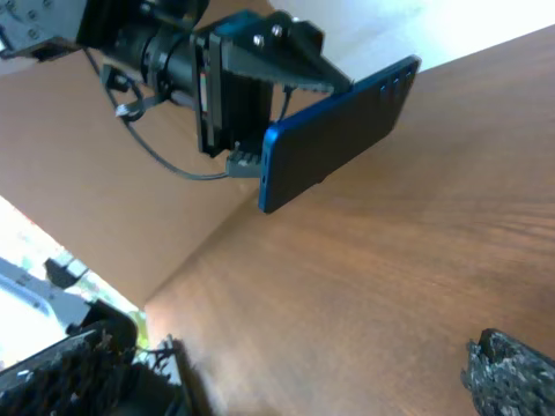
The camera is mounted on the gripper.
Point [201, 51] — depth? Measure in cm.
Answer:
25.0 centimeters
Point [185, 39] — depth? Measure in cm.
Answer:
28.4 centimeters
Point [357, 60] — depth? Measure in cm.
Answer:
94.1 centimeters
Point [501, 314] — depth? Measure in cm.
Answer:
26.5 centimeters
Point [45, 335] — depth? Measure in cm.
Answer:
37.0 centimeters
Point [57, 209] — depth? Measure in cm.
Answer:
87.2 centimeters
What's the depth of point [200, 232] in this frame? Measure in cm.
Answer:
99.3 centimeters
